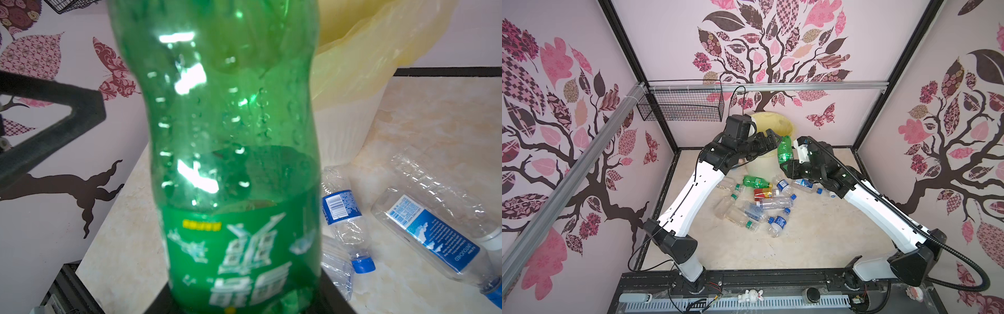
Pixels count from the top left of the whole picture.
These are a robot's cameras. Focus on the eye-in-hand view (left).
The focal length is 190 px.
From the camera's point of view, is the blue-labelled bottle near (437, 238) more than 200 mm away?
Yes
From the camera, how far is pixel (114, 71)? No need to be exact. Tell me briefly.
589 mm from the camera.
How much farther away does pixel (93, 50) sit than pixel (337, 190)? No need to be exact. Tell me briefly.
202 mm.
